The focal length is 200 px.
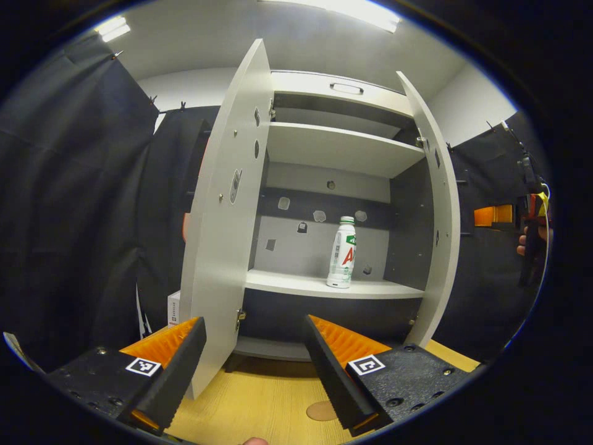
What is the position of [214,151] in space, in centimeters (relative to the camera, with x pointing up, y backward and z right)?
(8.0, -16.9, -7.7)

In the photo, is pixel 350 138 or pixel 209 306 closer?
pixel 209 306

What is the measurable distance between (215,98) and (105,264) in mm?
1276

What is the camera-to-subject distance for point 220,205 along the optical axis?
0.195 meters

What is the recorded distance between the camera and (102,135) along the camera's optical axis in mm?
398

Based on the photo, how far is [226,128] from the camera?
0.595 feet

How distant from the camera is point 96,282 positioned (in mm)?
408

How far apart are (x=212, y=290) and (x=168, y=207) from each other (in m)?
0.894

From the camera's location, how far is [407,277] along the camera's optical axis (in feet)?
1.768

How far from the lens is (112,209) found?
1.775 feet

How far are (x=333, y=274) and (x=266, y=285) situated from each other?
186mm

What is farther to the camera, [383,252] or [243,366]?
[383,252]

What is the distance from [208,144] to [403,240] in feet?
2.163

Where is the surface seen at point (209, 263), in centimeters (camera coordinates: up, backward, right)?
(-4.8, -18.1, -8.6)

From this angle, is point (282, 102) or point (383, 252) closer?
point (282, 102)

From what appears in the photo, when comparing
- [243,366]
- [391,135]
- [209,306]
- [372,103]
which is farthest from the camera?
[391,135]

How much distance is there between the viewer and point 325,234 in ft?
2.359

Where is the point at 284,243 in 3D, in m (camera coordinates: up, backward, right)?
(-0.084, -0.706, -0.042)

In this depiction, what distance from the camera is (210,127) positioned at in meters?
0.896

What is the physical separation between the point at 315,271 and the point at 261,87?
2.186 feet

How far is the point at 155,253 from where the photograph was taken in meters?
0.790

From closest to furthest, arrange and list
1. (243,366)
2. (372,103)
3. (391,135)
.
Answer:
(243,366) < (372,103) < (391,135)

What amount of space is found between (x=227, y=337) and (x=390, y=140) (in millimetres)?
672
